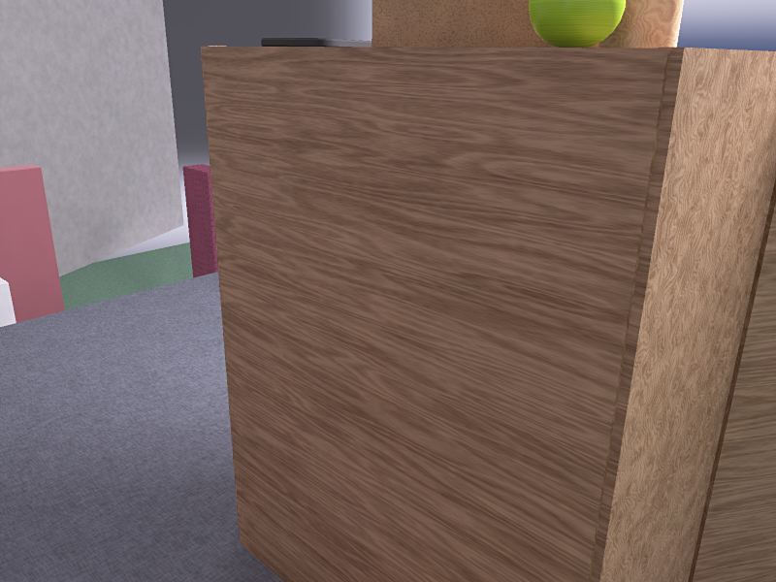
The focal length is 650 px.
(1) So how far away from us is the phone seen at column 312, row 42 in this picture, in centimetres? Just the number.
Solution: 61.2
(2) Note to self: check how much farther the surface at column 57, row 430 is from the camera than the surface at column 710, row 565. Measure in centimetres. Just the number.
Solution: 46.5
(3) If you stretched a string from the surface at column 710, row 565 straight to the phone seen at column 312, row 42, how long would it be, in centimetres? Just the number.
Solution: 68.0
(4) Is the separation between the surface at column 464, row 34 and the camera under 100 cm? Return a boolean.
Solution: true
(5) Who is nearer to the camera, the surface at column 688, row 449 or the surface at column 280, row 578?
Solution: surface at column 688, row 449
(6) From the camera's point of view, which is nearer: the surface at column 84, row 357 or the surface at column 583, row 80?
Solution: surface at column 583, row 80
